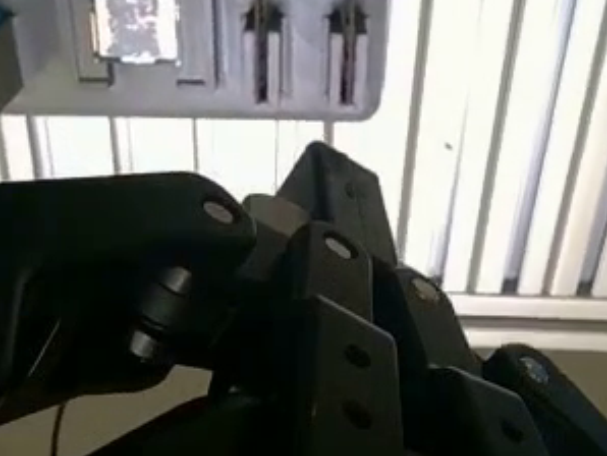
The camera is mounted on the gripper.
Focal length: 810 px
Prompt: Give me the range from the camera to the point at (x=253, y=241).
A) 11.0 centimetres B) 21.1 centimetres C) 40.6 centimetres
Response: A

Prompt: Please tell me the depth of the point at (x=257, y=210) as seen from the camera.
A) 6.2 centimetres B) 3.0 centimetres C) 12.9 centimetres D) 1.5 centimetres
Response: C

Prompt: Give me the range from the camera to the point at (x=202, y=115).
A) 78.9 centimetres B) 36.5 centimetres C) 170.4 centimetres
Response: B

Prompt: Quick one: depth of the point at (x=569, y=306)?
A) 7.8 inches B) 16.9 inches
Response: B

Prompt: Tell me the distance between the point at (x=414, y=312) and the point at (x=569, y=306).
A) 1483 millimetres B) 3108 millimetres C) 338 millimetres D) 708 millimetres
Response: C

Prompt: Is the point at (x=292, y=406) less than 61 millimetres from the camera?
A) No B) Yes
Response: A

